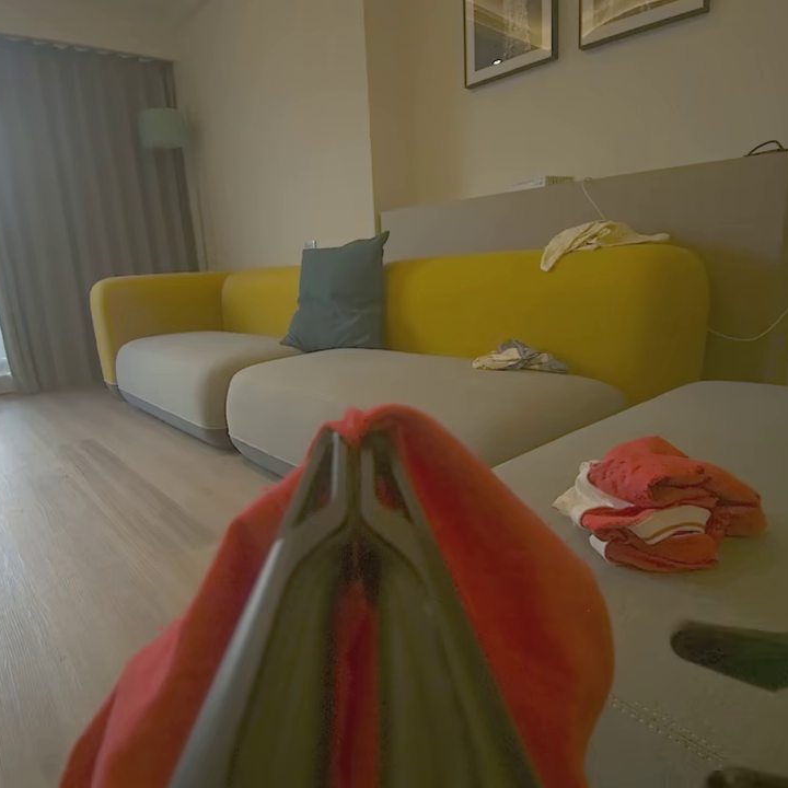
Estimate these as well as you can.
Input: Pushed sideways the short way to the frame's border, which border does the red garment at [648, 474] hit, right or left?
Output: right
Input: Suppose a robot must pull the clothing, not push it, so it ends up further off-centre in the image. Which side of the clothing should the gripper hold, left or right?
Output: right
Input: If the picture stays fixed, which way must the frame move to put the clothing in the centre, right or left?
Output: right
